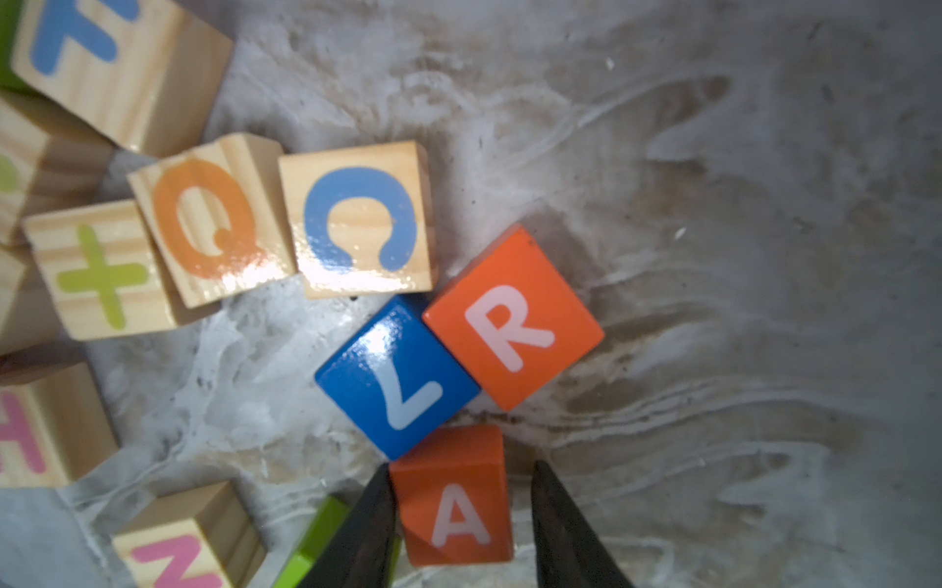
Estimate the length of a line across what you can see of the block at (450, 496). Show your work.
True size ≈ 2.9 cm
Edges: (398, 501), (508, 491)
Apparent size = √((508 − 398)² + (501 − 491)²) = 110 px
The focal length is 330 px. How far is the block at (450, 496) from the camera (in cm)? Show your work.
Depth = focal length × true size ÷ apparent size = 330 × 2.9 ÷ 110 = 8.7 cm
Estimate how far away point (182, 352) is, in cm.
9.7
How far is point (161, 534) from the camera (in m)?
0.095
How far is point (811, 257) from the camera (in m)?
0.079
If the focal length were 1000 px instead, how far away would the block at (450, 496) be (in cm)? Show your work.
Depth = focal length × true size ÷ apparent size = 1000 × 2.9 ÷ 110 = 26.4 cm
